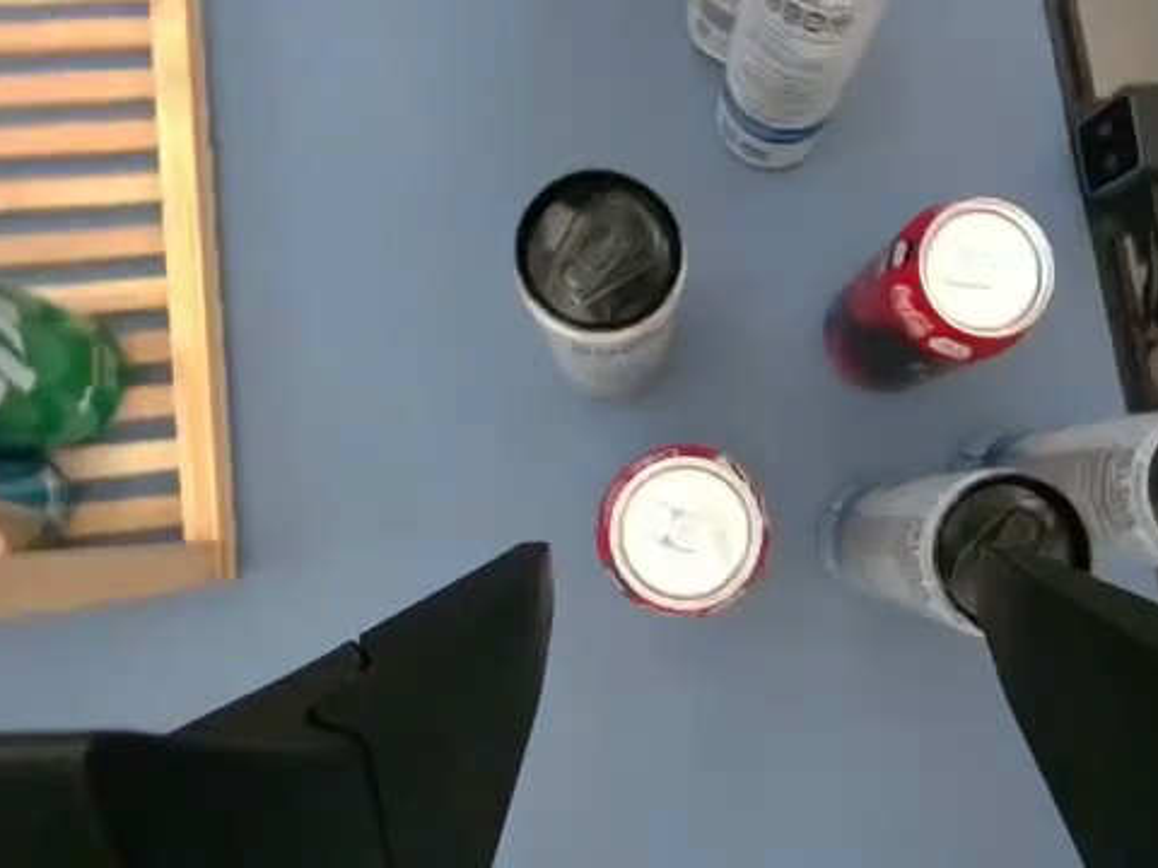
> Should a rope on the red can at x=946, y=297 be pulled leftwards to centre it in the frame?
Yes
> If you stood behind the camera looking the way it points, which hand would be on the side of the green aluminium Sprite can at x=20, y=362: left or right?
Left
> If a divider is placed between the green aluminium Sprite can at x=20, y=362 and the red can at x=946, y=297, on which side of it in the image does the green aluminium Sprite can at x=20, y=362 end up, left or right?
Left
